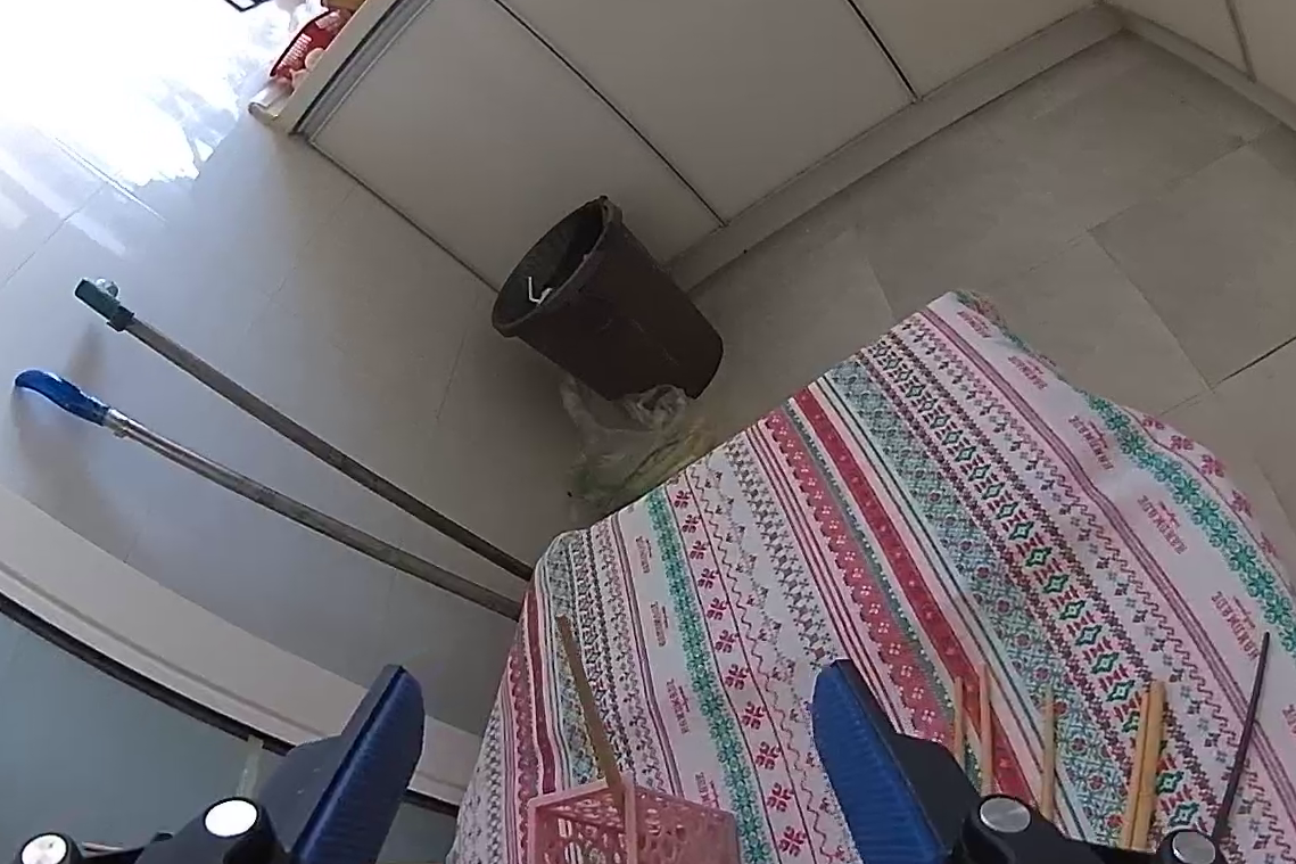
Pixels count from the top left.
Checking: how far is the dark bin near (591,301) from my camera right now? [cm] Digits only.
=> 94.5
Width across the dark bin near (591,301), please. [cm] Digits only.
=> 21.2
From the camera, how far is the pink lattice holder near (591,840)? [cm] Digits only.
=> 38.1
